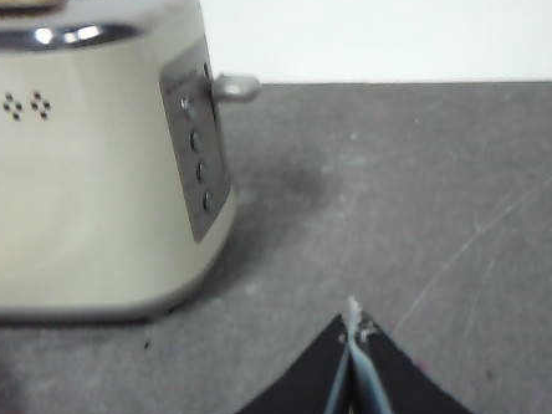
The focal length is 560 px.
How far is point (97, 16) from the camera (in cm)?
27.3
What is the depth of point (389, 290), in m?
0.371
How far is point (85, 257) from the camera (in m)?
0.313
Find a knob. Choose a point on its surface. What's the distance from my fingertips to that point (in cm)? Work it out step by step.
Where the fingertips would meet: at (352, 327), depth ≈ 13.4 cm
Knob: at (234, 86), depth ≈ 35.5 cm
Forward = object depth - fingertip depth = 35.5 - 13.4 = 22.1 cm
Right of the fingertips ≈ -7.5 cm
Down from the fingertips ≈ -11.0 cm
Straight-line distance = sqrt(forward^2 + right^2 + down^2) = sqrt(22.1^2 + (-7.5)^2 + (-11.0)^2) = 25.8 cm
